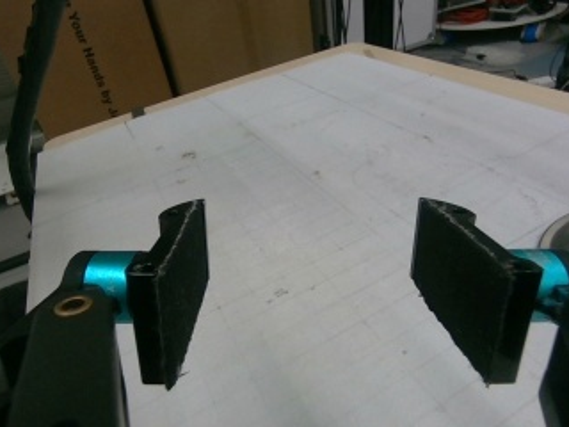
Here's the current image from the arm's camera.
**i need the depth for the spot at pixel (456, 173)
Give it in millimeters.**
329 millimeters

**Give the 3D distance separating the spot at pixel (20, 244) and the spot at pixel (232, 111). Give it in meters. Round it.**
1.49 meters

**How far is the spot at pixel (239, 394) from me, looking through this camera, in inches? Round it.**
8 inches

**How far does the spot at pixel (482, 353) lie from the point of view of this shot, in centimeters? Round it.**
8 centimeters

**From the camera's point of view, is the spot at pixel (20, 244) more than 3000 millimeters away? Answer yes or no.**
no

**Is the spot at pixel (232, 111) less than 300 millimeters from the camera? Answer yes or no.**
no

